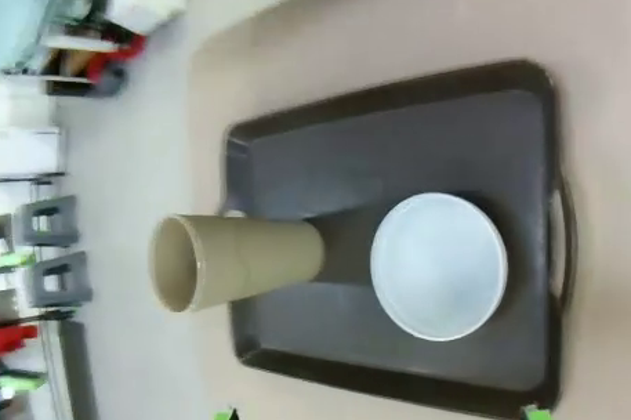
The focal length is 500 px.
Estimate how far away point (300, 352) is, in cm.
55.6
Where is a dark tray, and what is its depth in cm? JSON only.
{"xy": [471, 136], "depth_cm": 40.9}
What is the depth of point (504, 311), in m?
0.408
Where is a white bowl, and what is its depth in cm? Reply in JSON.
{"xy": [438, 247], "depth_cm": 41.3}
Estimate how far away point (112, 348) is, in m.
2.875
